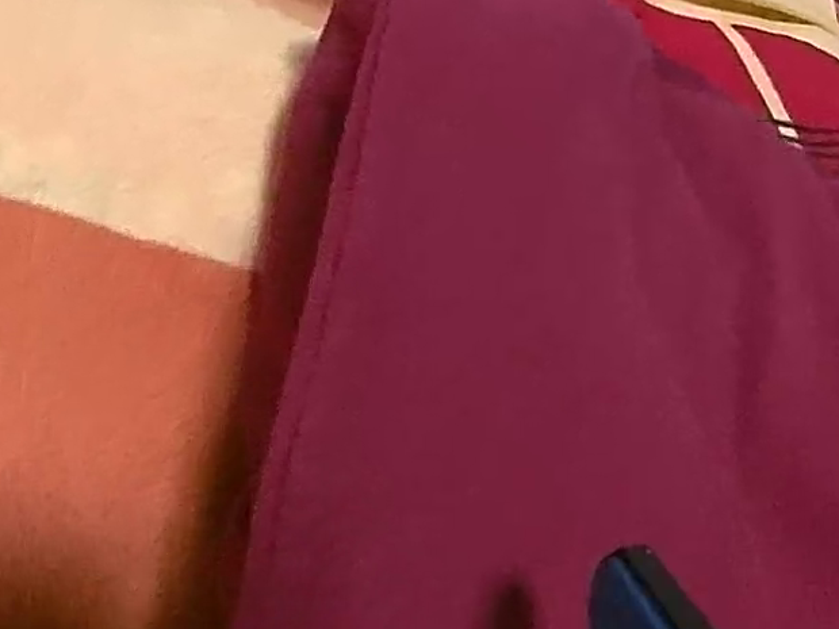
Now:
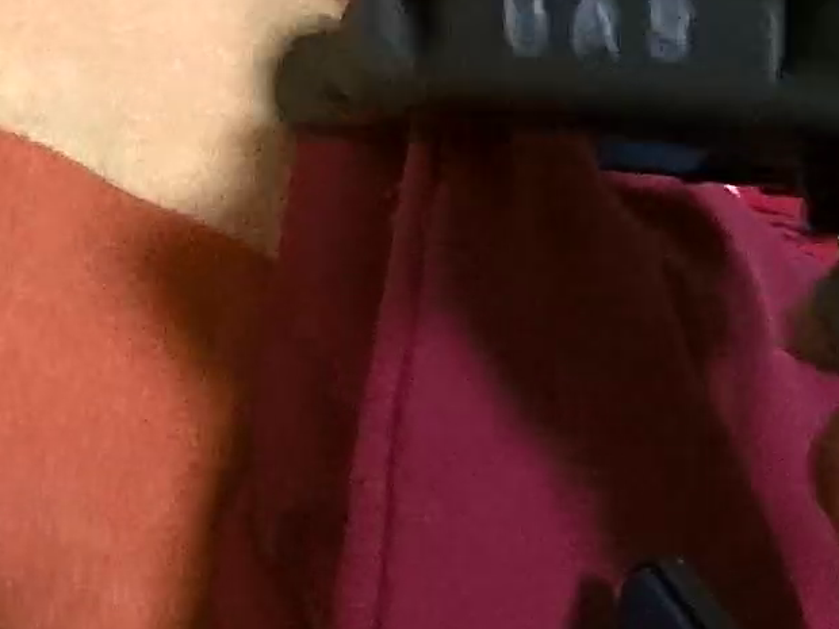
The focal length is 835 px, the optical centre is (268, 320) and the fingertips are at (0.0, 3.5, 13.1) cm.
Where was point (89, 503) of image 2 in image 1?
[108, 513]
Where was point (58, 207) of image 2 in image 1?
[65, 262]
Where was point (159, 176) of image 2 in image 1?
[153, 218]
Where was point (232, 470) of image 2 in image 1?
[230, 476]
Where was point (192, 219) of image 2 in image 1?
[186, 253]
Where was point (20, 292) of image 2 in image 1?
[39, 342]
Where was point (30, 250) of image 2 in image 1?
[44, 304]
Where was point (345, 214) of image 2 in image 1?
[302, 225]
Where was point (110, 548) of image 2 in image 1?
[128, 547]
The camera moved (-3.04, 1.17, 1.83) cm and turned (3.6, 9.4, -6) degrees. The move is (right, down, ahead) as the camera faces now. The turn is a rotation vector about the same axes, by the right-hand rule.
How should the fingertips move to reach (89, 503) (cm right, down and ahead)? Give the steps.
In image 1: (108, 513)
Lens distortion: small
With the camera's turn undone = (108, 513) rotated by (-3.6, -9.4, 6) degrees = (-68, 554)
Shift in x = -68 − 89 = -157 px
Pixels from centre = -68 − 268 = -336 px
Depth = (focal length × move right − pixels from centre × move ahead) / shift = (835 × (-3.04) − (-336) × 1.83) / (-157) = (-2538.4 − (-614.88)) / (-157) = -1923.52 / (-157) = 12.3 cm
Right of the camera ≈ -2.7 cm
Down from the camera ≈ 2.8 cm
From the fingertips = (right, down, depth) − fingertips = (-2.7, 2.8, 12.3) − (0.0, 3.5, 13.1) = (-2.7, -0.7, -0.8) cm
Between the fingers? maybe
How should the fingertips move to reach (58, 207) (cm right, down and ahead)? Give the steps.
In image 1: (65, 262)
Lens distortion: small
With the camera's turn undone = (65, 262) rotated by (-3.6, -9.4, 6) degrees = (-81, 283)
Shift in x = -81 − 58 = -139 px
Pixels from centre = -81 − 268 = -349 px
Depth = (focal length × move right − pixels from centre × move ahead) / shift = (835 × (-3.04) − (-349) × 1.83) / (-139) = (-2538.4 − (-638.67)) / (-139) = -1899.73 / (-139) = 13.7 cm
Right of the camera ≈ -3.6 cm
Down from the camera ≈ -1.9 cm
From the fingertips = (right, down, depth) − fingertips = (-3.6, -1.9, 13.7) − (0.0, 3.5, 13.1) = (-3.6, -5.4, 0.6) cm
Between the fingers? no
